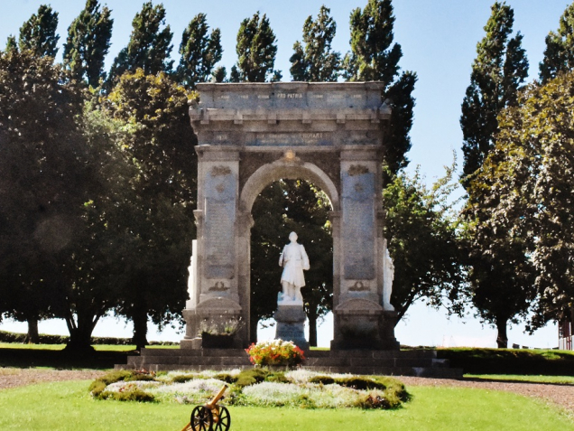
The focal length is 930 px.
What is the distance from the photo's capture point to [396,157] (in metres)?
50.2

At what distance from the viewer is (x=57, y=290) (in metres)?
39.4

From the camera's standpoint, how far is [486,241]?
139 feet

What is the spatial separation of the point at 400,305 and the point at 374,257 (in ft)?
52.1

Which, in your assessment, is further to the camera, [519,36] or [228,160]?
[519,36]

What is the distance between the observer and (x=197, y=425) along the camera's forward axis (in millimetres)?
15452

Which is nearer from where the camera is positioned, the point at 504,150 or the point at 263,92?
the point at 263,92

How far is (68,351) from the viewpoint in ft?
133

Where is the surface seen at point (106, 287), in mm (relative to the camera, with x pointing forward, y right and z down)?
(40986, -7945, 3186)

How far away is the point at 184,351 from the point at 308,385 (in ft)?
27.5

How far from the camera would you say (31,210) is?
1504 inches

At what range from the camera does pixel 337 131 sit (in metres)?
32.4

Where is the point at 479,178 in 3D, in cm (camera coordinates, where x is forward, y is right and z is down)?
(4189, 867, -167)

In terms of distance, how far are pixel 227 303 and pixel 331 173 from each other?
5.78 meters

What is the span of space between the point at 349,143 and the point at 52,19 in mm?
33026

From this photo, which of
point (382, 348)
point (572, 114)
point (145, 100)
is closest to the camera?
point (382, 348)

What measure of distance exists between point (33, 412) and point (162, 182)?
92.0ft

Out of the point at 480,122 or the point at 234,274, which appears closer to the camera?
the point at 234,274

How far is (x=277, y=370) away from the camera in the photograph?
80.8ft

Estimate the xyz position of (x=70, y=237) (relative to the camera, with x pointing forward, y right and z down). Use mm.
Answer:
(39322, -9153, 917)

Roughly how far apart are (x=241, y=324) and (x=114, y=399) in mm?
11039

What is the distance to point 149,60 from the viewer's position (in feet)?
183

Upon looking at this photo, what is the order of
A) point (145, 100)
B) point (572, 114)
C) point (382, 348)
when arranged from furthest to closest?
1. point (145, 100)
2. point (572, 114)
3. point (382, 348)
